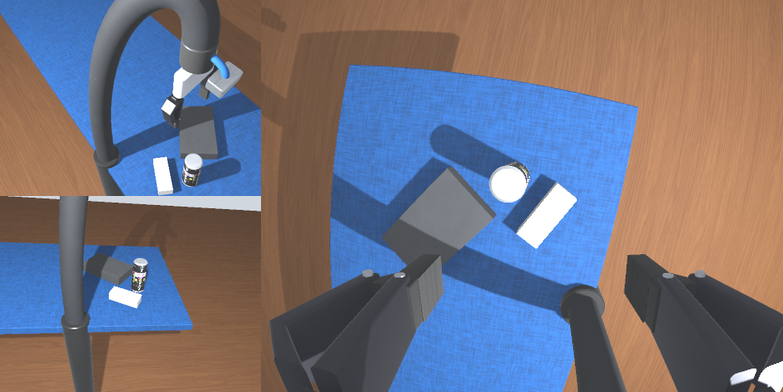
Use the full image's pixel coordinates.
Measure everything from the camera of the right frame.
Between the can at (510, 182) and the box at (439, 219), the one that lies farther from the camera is the box.
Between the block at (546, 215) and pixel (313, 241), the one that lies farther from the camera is pixel (313, 241).
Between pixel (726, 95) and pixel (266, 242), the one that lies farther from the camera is pixel (266, 242).
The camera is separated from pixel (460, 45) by 1.35 meters.
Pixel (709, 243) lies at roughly 1.41 meters from the camera.
